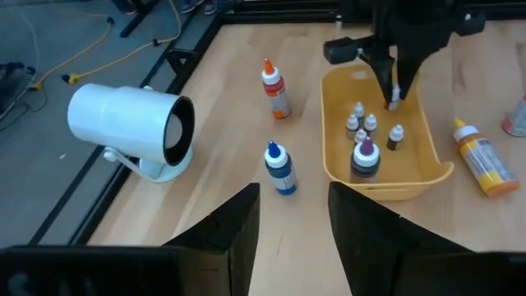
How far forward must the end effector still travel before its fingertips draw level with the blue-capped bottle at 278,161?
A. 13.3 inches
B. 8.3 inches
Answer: B.
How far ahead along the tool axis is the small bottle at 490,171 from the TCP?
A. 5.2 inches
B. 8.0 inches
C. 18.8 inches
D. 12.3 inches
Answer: B.
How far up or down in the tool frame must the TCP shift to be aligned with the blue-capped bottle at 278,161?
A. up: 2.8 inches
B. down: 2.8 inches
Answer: B.
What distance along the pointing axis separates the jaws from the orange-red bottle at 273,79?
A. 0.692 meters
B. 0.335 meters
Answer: B.
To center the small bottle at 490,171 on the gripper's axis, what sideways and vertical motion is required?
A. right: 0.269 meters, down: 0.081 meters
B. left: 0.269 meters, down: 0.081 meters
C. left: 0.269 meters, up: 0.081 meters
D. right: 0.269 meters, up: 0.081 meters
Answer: A.
